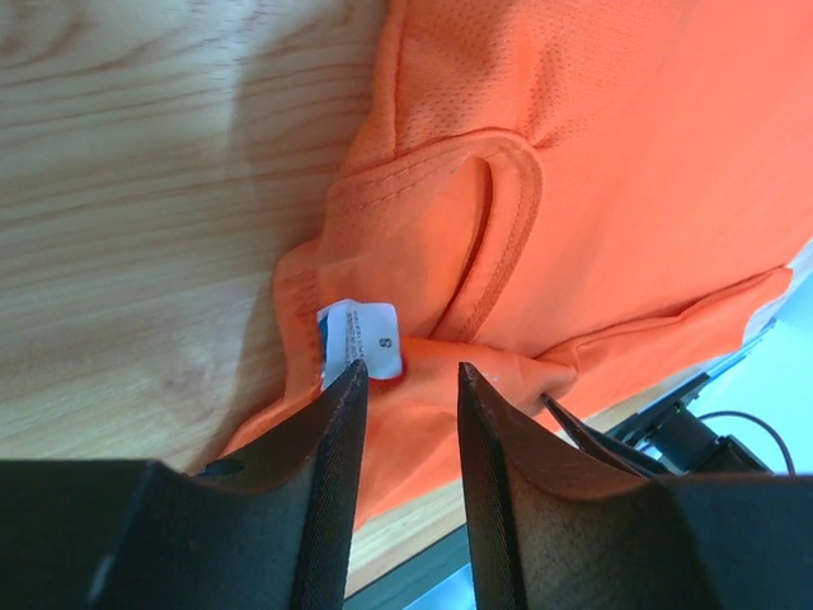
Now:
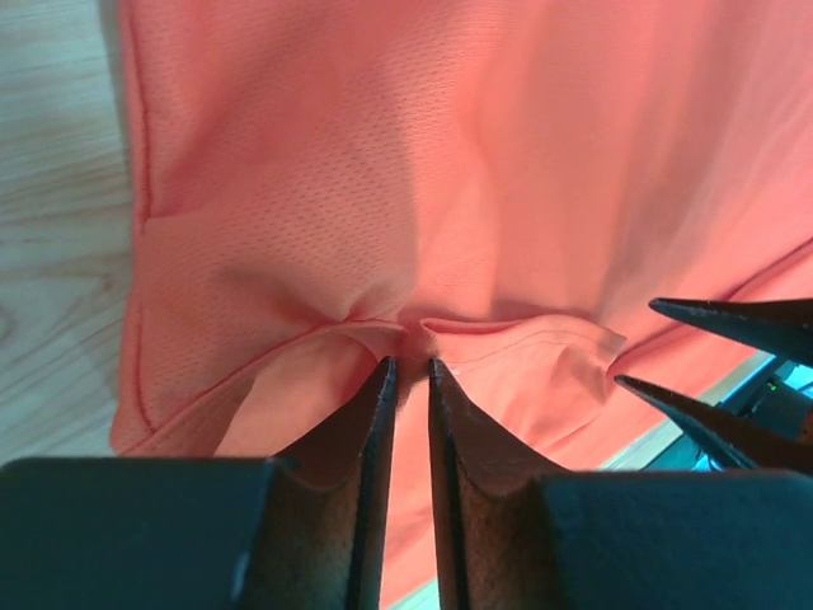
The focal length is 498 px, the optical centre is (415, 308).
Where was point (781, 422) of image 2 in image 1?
[680, 440]
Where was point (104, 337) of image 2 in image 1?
[314, 77]
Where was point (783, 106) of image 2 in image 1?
[791, 136]
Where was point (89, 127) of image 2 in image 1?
out of view
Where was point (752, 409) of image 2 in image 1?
[658, 427]
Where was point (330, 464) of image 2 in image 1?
on the gripper
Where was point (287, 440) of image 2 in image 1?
[415, 263]
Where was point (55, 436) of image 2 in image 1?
[220, 172]
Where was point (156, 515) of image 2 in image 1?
on the gripper
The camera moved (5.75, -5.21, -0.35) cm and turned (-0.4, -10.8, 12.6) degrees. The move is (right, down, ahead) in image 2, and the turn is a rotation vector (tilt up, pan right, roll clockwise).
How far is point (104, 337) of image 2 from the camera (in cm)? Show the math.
Same point in image 1: (314, 77)
Lens distortion: small
With the camera's turn undone = (314, 77) rotated by (0.4, 10.8, -12.6) degrees = (362, 96)
Shift in x = 362 − 104 = 258 px
Pixels from centre = 362 − 415 = -53 px
Depth = (focal length × move right − pixels from centre × move ahead) ÷ shift = (498 × 5.75 − (-53) × (-0.35)) ÷ 258 = (2863.5 − 18.55) ÷ 258 = 2844.95 ÷ 258 = 11.0 cm
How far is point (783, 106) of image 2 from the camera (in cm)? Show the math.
Same point in image 1: (791, 136)
Lens distortion: small
With the camera's turn undone = (791, 136) rotated by (0.4, 10.8, -12.6) degrees = (906, -3)
Shift in x = 906 − 783 = 123 px
Pixels from centre = 906 − 415 = 491 px
Depth = (focal length × move right − pixels from centre × move ahead) ÷ shift = (498 × 5.75 − 491 × (-0.35)) ÷ 123 = (2863.5 − (-171.85)) ÷ 123 = 3035.35 ÷ 123 = 24.7 cm
